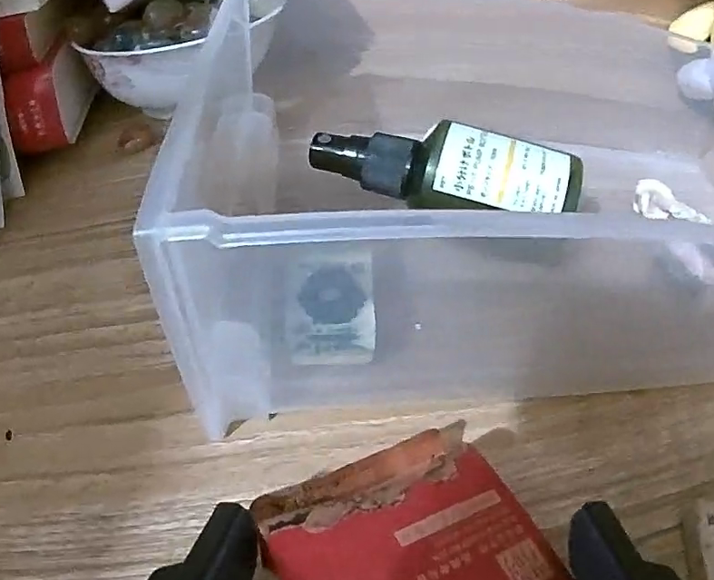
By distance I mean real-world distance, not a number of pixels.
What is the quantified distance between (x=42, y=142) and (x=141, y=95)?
0.052 meters

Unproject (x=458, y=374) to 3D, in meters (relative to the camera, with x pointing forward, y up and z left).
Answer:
(0.149, -0.023, -0.028)

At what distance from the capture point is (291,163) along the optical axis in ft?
0.788

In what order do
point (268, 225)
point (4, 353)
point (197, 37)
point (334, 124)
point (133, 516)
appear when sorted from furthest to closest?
point (334, 124) > point (197, 37) > point (4, 353) > point (133, 516) > point (268, 225)

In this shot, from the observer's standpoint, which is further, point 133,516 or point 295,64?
point 295,64

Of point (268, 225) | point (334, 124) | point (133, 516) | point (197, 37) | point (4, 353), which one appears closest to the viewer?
point (268, 225)

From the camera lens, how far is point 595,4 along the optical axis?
32.7 centimetres

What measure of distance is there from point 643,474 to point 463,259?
97mm

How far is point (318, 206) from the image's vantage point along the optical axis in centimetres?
22.0

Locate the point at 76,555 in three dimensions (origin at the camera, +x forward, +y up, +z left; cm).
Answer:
(12.5, -6.8, 7.8)

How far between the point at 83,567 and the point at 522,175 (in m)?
0.174

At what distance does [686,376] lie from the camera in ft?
0.539

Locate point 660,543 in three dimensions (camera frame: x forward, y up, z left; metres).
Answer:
(0.131, -0.071, -0.087)

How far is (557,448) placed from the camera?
153mm

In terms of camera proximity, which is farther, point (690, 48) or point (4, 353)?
point (690, 48)

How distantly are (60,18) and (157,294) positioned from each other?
19.6cm

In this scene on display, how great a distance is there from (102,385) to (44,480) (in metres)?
0.036

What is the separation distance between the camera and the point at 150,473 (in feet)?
0.470

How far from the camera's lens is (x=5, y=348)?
0.170 metres

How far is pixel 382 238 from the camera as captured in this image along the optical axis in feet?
0.334

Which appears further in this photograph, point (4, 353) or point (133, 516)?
point (4, 353)

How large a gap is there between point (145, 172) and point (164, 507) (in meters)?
0.157

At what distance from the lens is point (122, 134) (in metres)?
0.251
